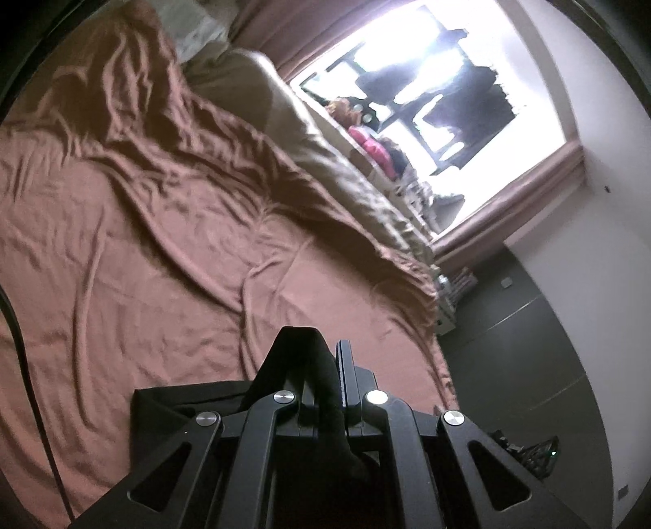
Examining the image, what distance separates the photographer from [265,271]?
1.514 feet

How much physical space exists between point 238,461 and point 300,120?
1.011m

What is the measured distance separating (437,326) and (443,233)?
0.697 meters

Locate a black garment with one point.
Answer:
[293, 358]

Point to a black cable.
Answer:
(29, 391)

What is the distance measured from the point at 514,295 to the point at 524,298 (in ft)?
0.282

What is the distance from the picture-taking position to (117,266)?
0.234 metres

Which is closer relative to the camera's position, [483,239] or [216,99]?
[216,99]

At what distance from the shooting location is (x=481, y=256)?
1696 millimetres

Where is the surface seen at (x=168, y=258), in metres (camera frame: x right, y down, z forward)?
(-0.227, -0.032, 0.307)

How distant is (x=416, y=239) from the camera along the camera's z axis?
113.4 cm

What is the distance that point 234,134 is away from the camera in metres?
0.569

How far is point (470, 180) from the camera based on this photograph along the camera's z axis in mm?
1813

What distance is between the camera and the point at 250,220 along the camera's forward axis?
1.692ft

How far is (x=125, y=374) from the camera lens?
0.597 feet

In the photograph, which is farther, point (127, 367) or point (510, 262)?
point (510, 262)

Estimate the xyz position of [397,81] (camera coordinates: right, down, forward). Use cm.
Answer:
(51.8, -145.9, 134.9)

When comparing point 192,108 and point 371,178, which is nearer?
point 192,108

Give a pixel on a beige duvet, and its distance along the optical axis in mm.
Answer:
(334, 163), 922 mm

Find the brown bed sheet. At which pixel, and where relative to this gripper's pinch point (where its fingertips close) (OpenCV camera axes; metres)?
(122, 228), offset (-0.290, -0.109, 0.130)

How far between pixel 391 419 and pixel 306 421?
29mm

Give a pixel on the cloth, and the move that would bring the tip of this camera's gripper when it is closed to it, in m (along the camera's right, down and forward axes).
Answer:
(179, 403), offset (-0.147, 0.088, 0.066)
